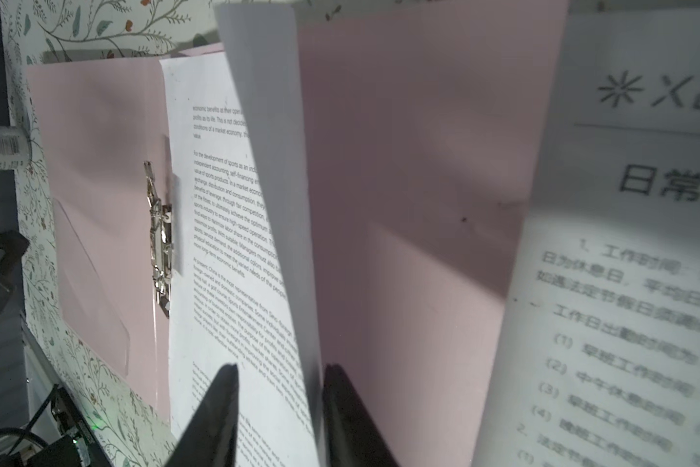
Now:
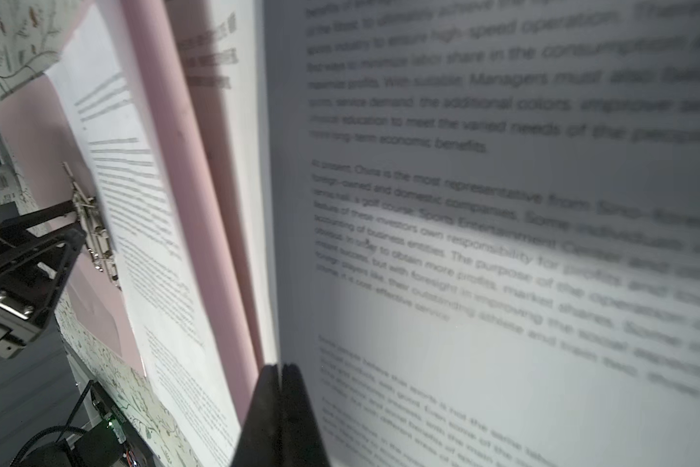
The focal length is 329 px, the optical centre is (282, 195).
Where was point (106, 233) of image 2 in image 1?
[171, 248]
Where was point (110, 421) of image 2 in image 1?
[75, 439]
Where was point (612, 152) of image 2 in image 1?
out of view
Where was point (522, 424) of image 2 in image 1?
out of view
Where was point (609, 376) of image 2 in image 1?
out of view
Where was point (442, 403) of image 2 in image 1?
out of view
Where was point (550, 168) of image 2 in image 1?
out of view
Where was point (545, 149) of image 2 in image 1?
out of view
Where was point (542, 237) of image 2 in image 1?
out of view
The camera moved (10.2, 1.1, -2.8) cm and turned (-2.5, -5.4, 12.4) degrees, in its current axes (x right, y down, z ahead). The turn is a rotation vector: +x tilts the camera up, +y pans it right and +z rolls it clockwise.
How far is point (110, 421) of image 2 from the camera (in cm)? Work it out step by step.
Same point in image 1: (75, 439)
Lens distortion: small, but non-square pixels can throw off triangulation
Estimated depth ≈ 53.0 cm
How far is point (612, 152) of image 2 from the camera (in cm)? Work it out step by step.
Same point in image 1: out of view, so can't triangulate
Estimated depth ≈ 7.3 cm
